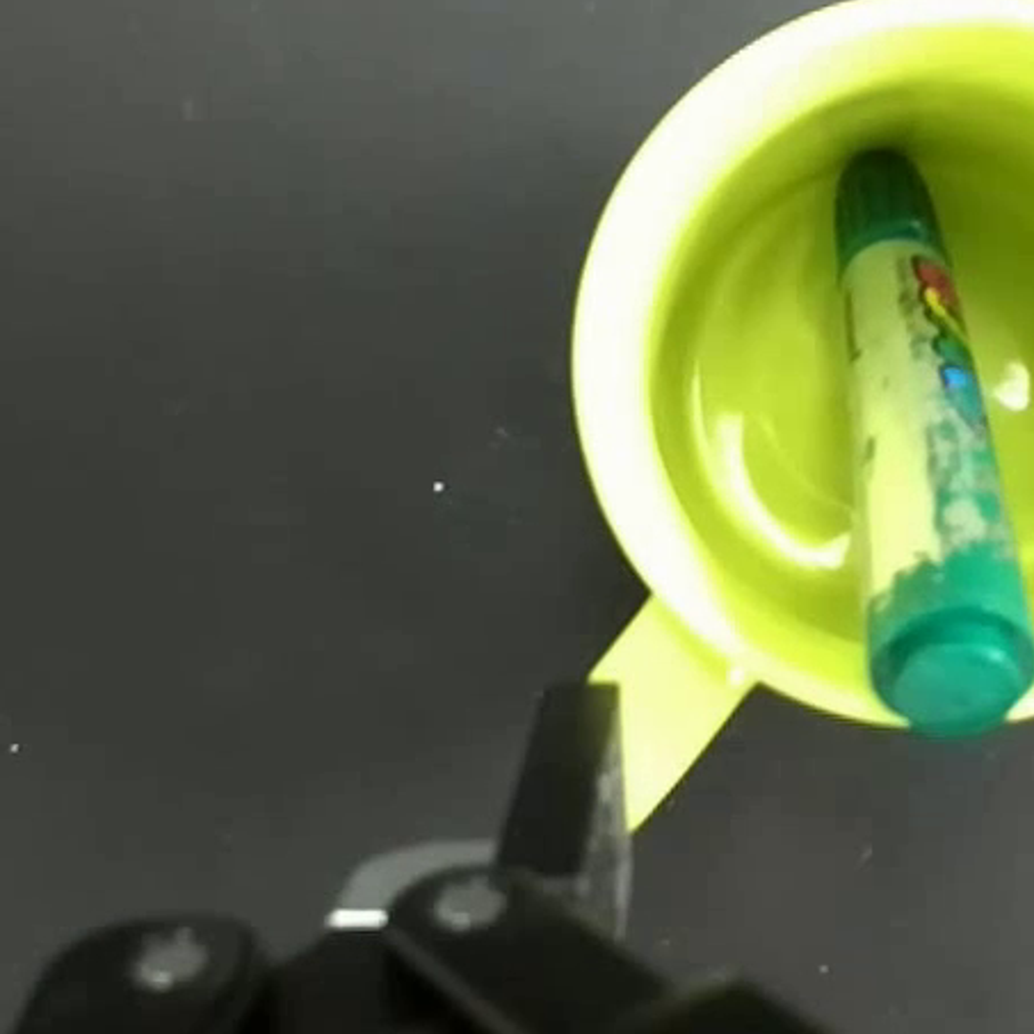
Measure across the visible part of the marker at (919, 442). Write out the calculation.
True span ≈ 1.7 cm
Endpoints: (852, 450), (990, 434)
Span in pixels = sqrt((990 - 852)^2 + (450 - 434)^2) = 139 px
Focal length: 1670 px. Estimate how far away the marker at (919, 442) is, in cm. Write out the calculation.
Depth = focal length * true span / span in pixels = 1670 * 1.7 / 139 = 20.4 cm
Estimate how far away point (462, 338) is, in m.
0.29
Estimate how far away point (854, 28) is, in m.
0.19
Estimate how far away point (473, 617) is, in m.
0.29
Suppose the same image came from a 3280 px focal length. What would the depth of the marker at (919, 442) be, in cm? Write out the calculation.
Depth = focal length * true span / span in pixels = 3280 * 1.7 / 139 = 40.1 cm
